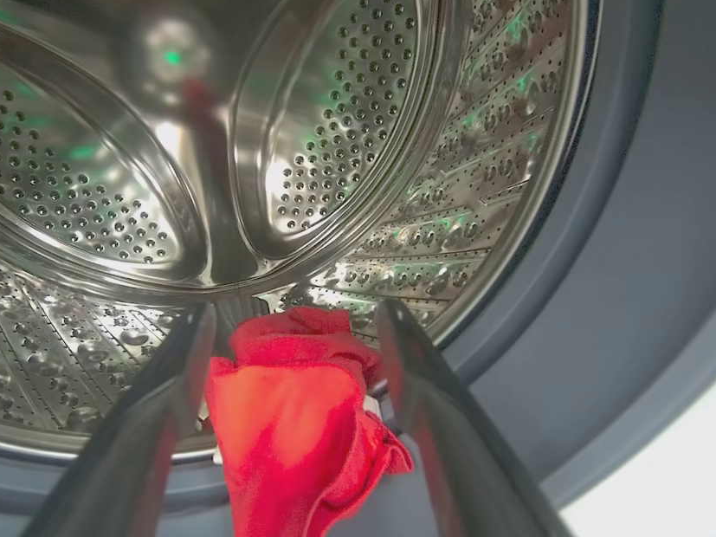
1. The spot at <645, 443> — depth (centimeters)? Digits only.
13.3
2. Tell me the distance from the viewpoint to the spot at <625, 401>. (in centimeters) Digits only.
12.8
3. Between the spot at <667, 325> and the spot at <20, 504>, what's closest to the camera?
spot at <667, 325>
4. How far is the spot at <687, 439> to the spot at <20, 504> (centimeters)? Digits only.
26.2
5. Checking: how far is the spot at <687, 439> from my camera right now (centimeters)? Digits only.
14.6
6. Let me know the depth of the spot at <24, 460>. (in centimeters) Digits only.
18.7
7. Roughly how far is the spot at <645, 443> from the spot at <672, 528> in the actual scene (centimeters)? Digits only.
8.5
